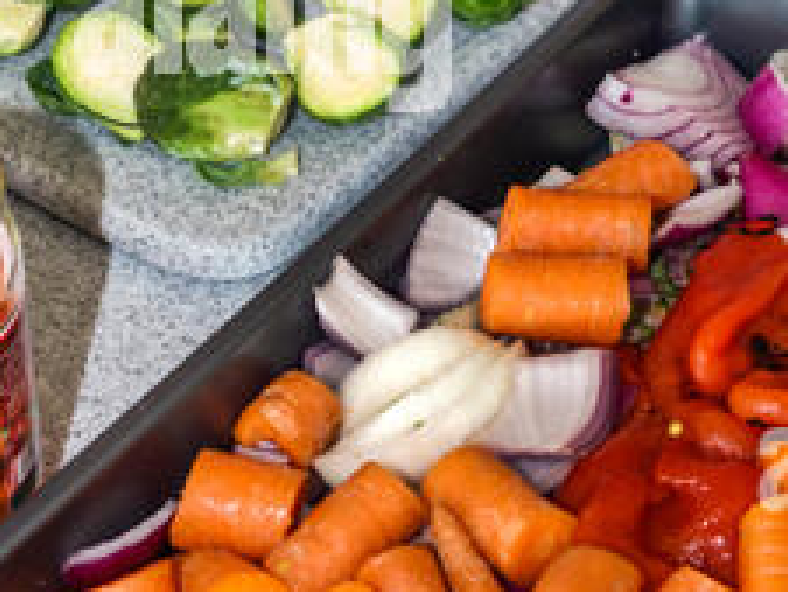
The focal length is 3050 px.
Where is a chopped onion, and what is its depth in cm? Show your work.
Location: (677, 103)
Opposite edges: (600, 89), (740, 120)
Apparent size = √((740 − 600)² + (120 − 89)²) = 143 px
Real size ≈ 4.1 cm
Distance = focal length × real size / apparent size = 3050 × 4.1 / 143 = 87.4 cm
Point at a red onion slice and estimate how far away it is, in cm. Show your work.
Location: (120, 551)
Opposite edges: (68, 583), (173, 516)
Apparent size = √((173 − 68)² + (583 − 516)²) = 125 px
Real size ≈ 3.1 cm
Distance = focal length × real size / apparent size = 3050 × 3.1 / 125 = 75.6 cm
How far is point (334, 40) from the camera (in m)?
0.862
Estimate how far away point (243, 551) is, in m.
0.755
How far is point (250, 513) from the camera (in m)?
0.754
